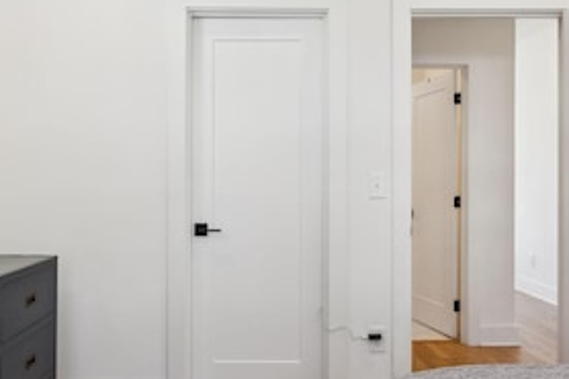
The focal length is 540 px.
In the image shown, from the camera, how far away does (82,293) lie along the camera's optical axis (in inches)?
102

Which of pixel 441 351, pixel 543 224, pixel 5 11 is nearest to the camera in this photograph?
pixel 5 11

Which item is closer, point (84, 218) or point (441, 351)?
point (84, 218)

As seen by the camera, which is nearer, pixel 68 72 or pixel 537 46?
pixel 68 72

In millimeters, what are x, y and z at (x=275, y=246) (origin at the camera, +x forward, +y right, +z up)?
(2758, -59, -290)

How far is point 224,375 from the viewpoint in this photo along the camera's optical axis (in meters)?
2.73

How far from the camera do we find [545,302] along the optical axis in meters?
5.39

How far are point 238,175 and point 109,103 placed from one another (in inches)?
28.7

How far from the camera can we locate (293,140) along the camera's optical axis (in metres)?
2.75

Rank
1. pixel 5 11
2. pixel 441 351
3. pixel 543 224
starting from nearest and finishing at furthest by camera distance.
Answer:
1. pixel 5 11
2. pixel 441 351
3. pixel 543 224

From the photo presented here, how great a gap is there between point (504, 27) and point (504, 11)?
4.07 feet

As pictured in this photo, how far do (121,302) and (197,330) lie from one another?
409 mm

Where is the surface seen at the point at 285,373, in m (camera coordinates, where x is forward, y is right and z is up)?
(2.75, -0.01, -0.93)

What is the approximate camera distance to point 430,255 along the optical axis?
4204 mm

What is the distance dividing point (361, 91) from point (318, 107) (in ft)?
0.75

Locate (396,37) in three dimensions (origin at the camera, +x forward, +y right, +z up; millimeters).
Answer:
(2683, 535, 746)

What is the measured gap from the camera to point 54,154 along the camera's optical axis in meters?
2.57

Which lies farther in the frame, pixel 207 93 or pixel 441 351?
pixel 441 351

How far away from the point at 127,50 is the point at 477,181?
2.54 m

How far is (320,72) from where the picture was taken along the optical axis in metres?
2.74

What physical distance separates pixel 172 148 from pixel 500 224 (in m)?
2.45

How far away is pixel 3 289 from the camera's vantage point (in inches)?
72.4

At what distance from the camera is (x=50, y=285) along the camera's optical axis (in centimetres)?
225
